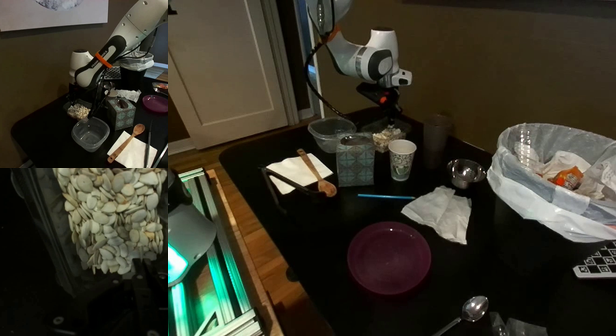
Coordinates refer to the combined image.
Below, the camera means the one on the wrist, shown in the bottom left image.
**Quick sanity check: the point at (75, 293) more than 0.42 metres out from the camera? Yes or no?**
No

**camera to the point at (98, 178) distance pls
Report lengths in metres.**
It's 0.148 metres away.

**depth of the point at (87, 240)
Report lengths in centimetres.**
I'd say 17.6 centimetres.

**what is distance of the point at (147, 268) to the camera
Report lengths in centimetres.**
I'd say 14.0 centimetres.

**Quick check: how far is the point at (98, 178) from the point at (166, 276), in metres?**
About 0.100 metres.

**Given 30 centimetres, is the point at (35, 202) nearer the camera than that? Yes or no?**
Yes

